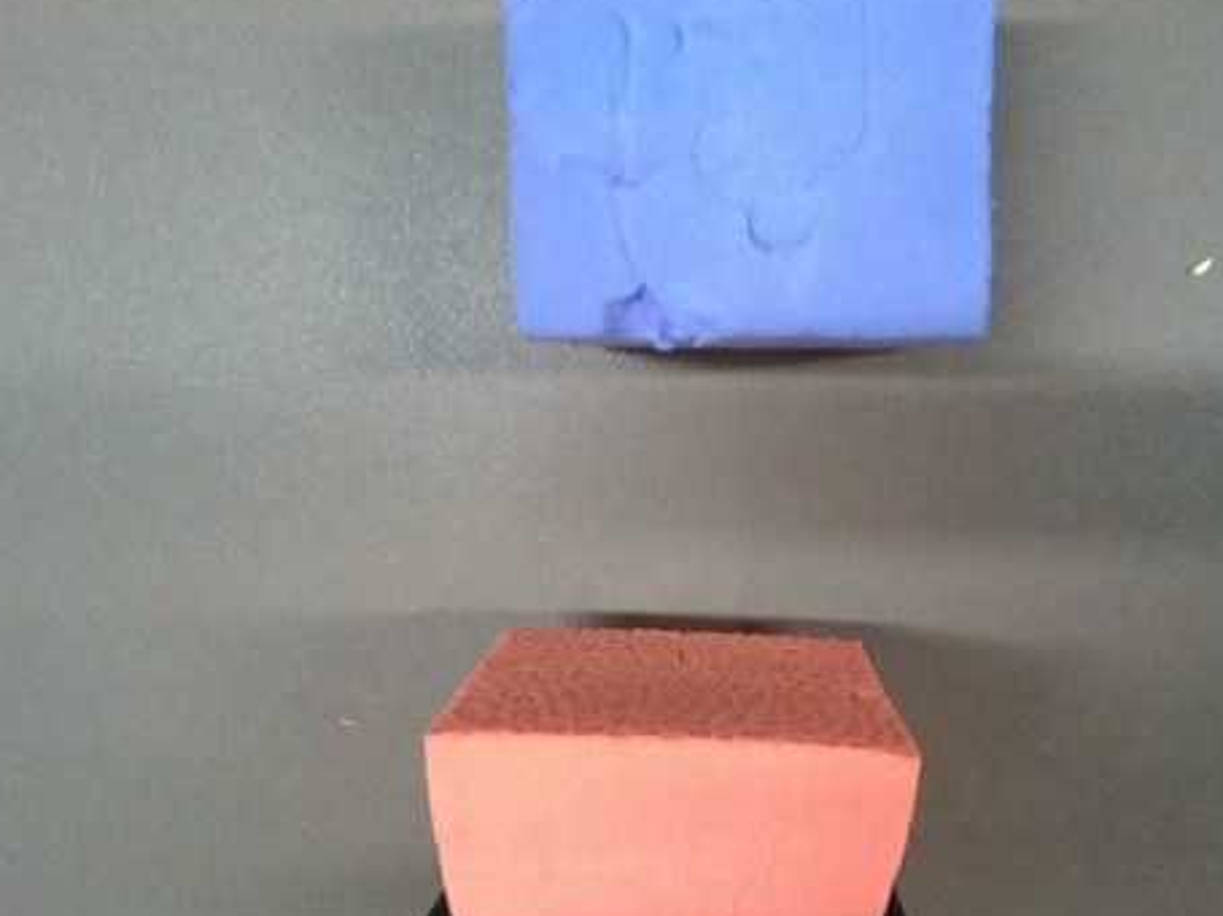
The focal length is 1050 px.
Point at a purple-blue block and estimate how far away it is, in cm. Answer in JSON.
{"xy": [752, 71], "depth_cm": 12.8}
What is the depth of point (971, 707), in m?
0.201
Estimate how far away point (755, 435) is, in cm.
19.3
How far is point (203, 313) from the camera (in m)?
0.193
